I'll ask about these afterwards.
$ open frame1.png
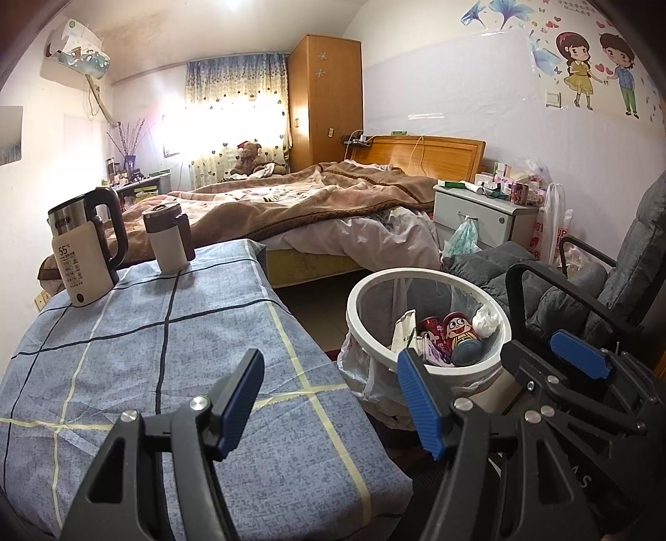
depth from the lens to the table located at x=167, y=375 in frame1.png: 234 millimetres.
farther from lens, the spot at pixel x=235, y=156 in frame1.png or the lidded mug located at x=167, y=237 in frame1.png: The spot at pixel x=235, y=156 in frame1.png.
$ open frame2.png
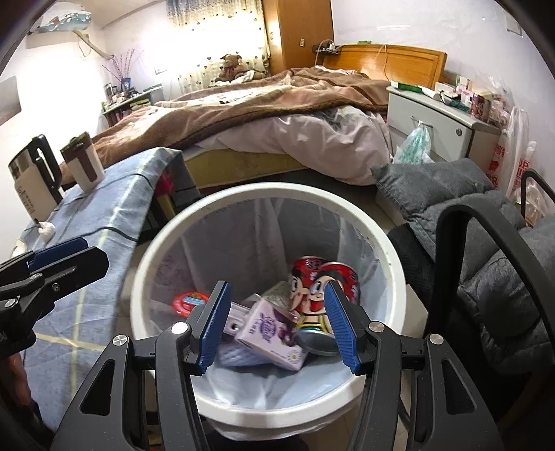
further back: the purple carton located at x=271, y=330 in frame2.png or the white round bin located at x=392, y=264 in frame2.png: The purple carton.
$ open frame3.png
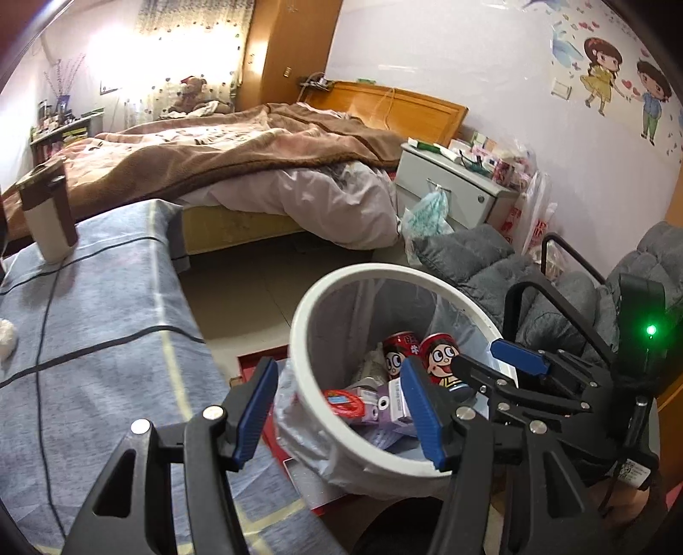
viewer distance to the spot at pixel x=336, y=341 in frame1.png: 1006 millimetres.
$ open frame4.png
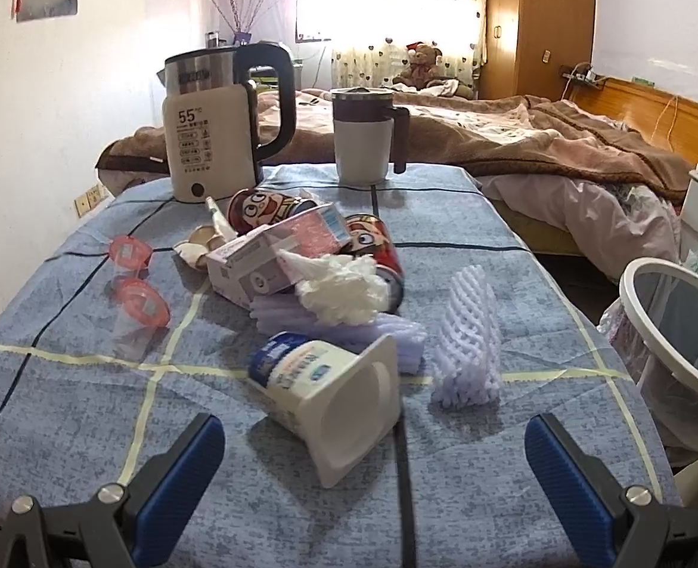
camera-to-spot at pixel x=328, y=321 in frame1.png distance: 1110 millimetres.
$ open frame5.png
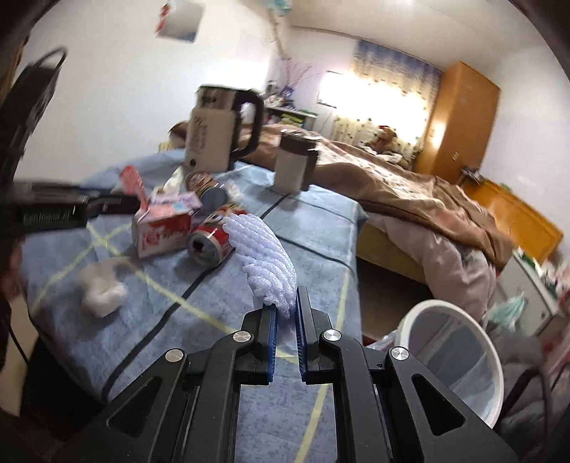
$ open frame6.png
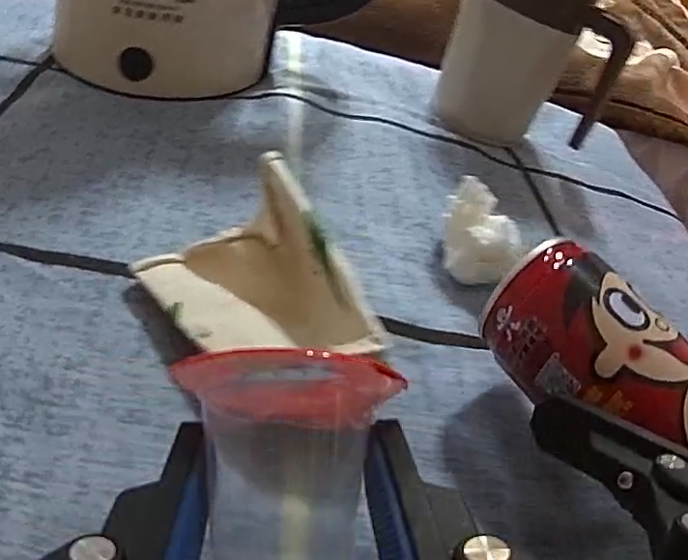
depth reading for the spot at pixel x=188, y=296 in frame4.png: 293 millimetres.
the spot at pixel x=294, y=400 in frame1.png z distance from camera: 216 millimetres.
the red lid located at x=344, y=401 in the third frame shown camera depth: 233 millimetres.
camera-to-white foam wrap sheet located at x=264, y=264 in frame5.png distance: 122 millimetres.
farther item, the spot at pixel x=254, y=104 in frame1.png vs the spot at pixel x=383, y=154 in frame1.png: The spot at pixel x=254, y=104 in frame1.png.
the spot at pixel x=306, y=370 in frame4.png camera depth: 165 millimetres.
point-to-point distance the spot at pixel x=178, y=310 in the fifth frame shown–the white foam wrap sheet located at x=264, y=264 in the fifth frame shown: 124 millimetres.
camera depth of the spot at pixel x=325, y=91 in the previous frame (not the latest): 2436 millimetres.
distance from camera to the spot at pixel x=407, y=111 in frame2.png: 556 millimetres.
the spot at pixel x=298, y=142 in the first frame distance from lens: 2394 millimetres.
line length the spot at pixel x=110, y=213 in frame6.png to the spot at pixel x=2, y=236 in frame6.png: 47 millimetres.
